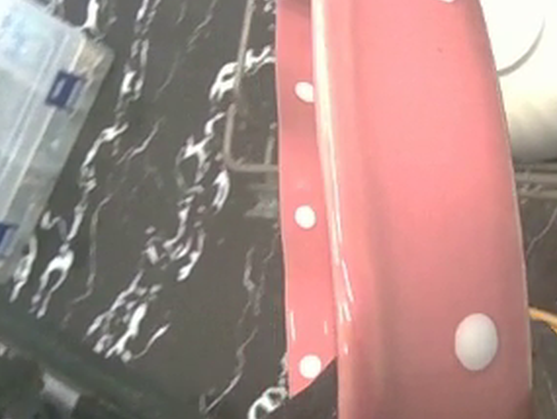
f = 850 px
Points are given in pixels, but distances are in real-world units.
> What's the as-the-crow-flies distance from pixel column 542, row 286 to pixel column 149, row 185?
299 millimetres.
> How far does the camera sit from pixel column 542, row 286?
437 millimetres.
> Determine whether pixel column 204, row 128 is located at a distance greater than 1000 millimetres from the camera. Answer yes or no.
No.
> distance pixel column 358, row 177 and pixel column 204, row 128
509 millimetres.
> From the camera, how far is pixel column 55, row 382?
644 millimetres.
